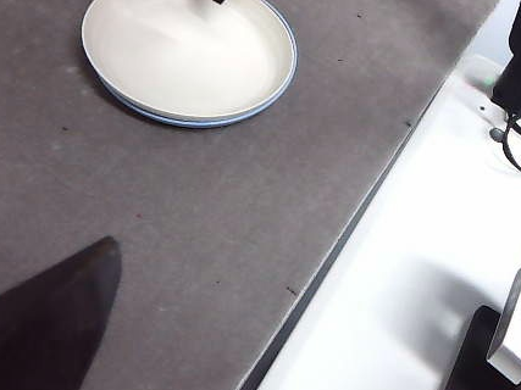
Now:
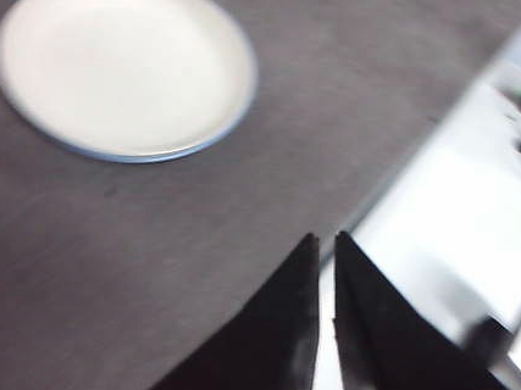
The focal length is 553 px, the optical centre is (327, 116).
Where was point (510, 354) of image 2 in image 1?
[505, 340]
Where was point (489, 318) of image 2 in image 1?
[487, 309]
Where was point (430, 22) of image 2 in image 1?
[392, 28]
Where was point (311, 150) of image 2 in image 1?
[292, 171]
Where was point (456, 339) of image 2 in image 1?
[458, 335]
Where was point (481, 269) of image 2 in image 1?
[472, 262]
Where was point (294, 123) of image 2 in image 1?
[272, 147]
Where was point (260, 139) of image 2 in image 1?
[241, 168]
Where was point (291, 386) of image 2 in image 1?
on the gripper
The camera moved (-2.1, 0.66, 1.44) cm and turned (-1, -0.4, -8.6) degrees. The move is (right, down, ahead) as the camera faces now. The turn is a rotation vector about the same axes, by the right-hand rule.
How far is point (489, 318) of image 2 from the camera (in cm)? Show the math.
In image 1: (487, 309)
Lens distortion: small
With the camera's turn undone = (487, 309) rotated by (1, 0.4, 8.6) degrees = (460, 321)
Parallax in x = 460 − 489 = -29 px
Pixels from centre = 460 − 327 = 133 px
Depth = (focal length × move right − pixels from centre × move ahead) ÷ parallax = (553 × (-2.1) − 133 × 1.44) ÷ (-29) = (-1161.3 − 191.52) ÷ (-29) = -1352.82 ÷ (-29) = 46.6 cm
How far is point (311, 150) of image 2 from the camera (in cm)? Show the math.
In image 1: (292, 171)
Lens distortion: small
With the camera's turn undone = (292, 171) rotated by (1, 0.4, 8.6) degrees = (289, 156)
Parallax in x = 289 − 311 = -22 px
Pixels from centre = 289 − 327 = -38 px
Depth = (focal length × move right − pixels from centre × move ahead) ÷ parallax = (553 × (-2.1) − (-38) × 1.44) ÷ (-22) = (-1161.3 − (-54.72)) ÷ (-22) = -1106.58 ÷ (-22) = 50.3 cm
